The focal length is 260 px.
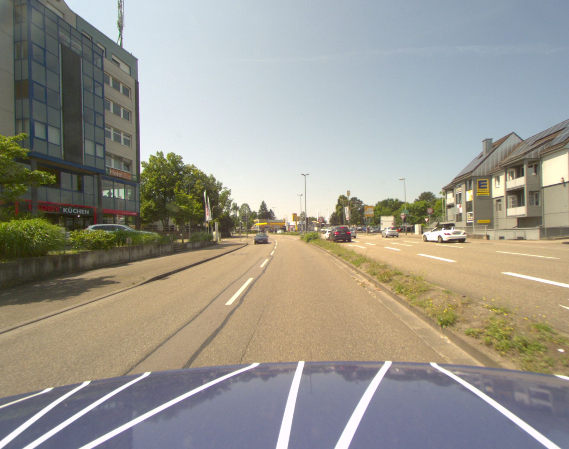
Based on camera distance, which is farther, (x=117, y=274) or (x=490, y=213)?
(x=490, y=213)

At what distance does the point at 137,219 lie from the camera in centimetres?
3309

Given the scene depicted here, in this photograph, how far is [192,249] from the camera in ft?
79.4

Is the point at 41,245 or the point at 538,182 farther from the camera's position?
the point at 538,182

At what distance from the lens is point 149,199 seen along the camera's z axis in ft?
205

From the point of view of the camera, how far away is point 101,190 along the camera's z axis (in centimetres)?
2721

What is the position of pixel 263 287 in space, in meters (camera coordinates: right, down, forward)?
(-0.59, 1.88, 7.60)

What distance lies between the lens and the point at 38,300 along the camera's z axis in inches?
293

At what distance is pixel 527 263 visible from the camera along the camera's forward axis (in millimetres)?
8650

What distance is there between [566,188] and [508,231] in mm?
6040

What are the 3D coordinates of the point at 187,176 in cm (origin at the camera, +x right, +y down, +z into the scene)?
(-2354, -1168, 6533)

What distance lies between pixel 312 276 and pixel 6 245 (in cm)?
1053

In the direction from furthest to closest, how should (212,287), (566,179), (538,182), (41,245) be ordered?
(538,182), (566,179), (41,245), (212,287)

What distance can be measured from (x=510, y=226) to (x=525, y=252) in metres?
23.3

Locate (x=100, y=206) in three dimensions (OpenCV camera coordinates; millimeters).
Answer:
(-18141, -1689, 26914)

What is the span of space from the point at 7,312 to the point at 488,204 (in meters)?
42.3

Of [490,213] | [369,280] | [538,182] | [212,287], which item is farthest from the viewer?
[490,213]

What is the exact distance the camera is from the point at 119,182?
30734 mm

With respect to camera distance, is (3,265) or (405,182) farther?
(405,182)

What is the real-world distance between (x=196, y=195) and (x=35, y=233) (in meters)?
55.6

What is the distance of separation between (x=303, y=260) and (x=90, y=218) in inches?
992

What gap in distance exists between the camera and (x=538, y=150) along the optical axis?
24.4 m

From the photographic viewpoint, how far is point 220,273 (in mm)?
10760
